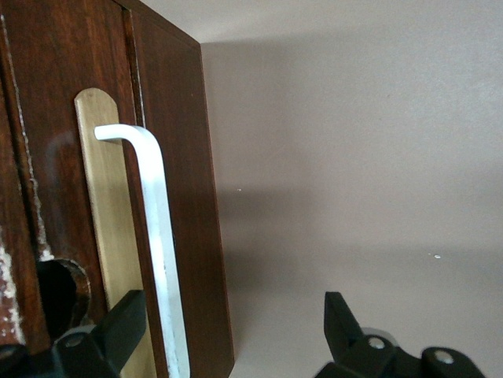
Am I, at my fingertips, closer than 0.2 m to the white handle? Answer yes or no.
yes
